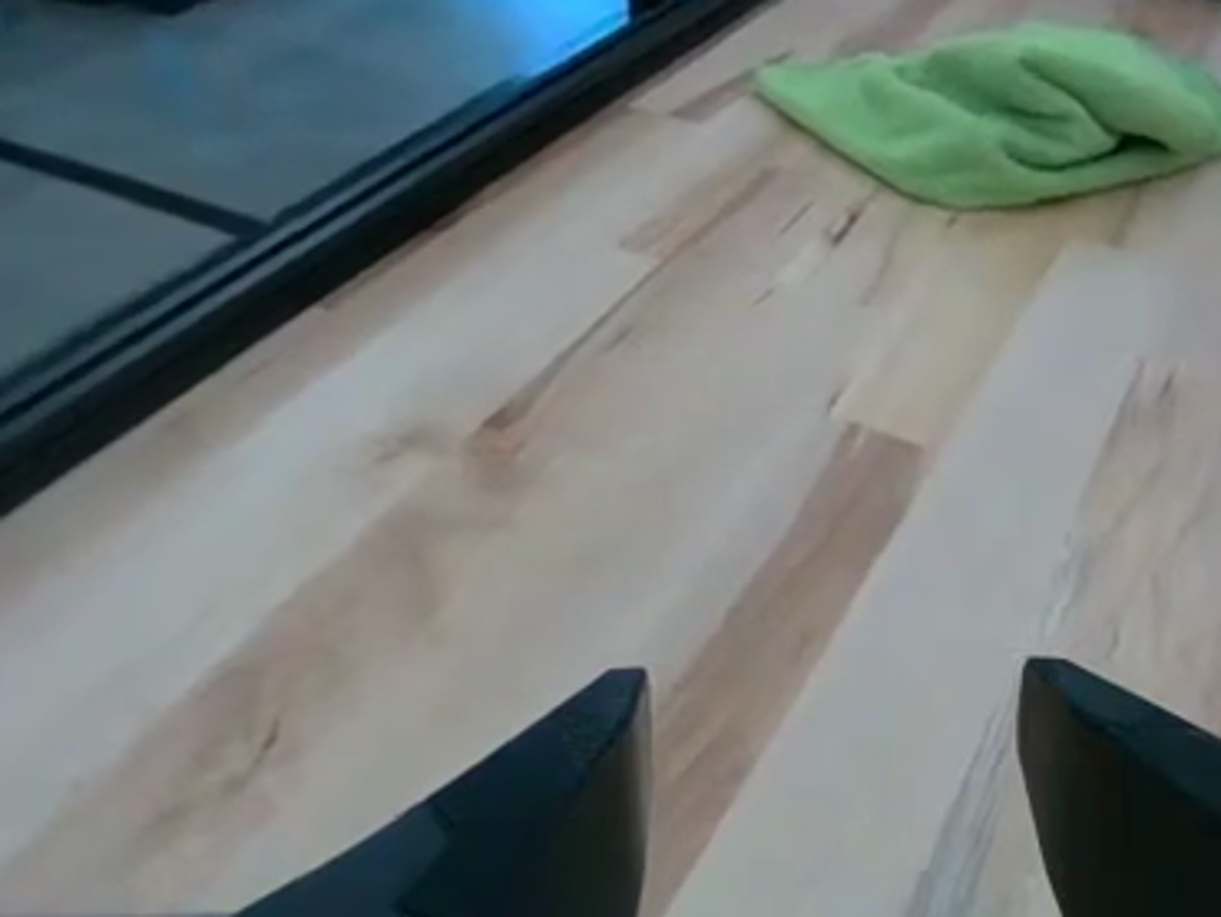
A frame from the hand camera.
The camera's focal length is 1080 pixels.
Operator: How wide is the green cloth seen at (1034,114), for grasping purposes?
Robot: ~0.069 m.
